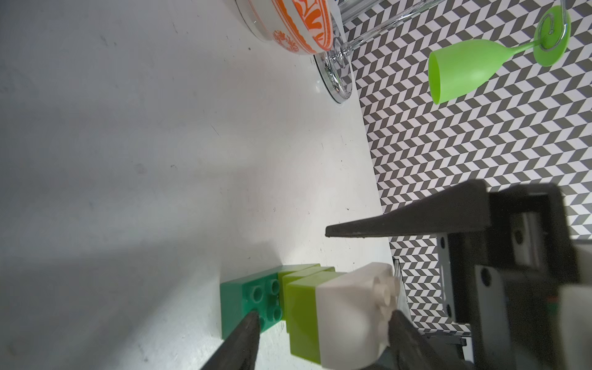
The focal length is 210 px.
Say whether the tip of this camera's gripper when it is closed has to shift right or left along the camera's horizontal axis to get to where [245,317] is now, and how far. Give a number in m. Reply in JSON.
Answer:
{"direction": "left", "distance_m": 0.028}

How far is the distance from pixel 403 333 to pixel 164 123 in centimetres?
14.9

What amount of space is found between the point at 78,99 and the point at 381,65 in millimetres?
632

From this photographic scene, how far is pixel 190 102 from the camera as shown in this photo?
0.131 metres

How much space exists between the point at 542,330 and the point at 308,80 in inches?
12.59

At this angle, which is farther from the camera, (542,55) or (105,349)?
(542,55)

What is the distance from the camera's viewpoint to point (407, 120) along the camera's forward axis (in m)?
0.570

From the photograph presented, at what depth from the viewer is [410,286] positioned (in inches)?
27.62

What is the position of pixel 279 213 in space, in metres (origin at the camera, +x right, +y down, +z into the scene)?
(-0.032, 0.013, 0.194)

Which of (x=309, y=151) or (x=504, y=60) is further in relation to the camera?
(x=504, y=60)

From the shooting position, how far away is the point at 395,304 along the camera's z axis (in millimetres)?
98

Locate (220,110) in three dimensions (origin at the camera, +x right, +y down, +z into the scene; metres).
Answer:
(-0.069, -0.061, 0.151)

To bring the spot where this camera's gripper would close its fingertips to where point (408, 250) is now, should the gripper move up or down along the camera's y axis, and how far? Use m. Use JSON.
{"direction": "down", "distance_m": 0.103}

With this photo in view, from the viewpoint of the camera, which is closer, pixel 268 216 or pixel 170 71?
pixel 170 71

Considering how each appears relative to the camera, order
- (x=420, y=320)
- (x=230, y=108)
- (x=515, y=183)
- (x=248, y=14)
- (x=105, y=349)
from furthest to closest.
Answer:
(x=420, y=320) → (x=515, y=183) → (x=248, y=14) → (x=230, y=108) → (x=105, y=349)

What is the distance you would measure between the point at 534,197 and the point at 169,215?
171mm

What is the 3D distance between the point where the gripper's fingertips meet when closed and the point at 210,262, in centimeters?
7.2

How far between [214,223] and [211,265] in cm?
2.4

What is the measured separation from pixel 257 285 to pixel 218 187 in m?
0.065

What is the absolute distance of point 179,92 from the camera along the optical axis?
0.125 meters

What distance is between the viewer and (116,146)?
94 mm

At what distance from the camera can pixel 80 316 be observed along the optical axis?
0.252 ft

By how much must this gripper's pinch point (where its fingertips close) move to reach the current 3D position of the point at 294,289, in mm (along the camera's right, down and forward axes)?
(-11, -5, 17)

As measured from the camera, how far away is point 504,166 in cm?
50.6

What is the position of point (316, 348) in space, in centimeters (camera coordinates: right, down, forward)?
(0.1, 7.0, 10.4)

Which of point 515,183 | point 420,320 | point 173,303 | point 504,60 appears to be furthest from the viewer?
point 420,320

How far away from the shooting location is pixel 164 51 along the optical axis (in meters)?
0.121
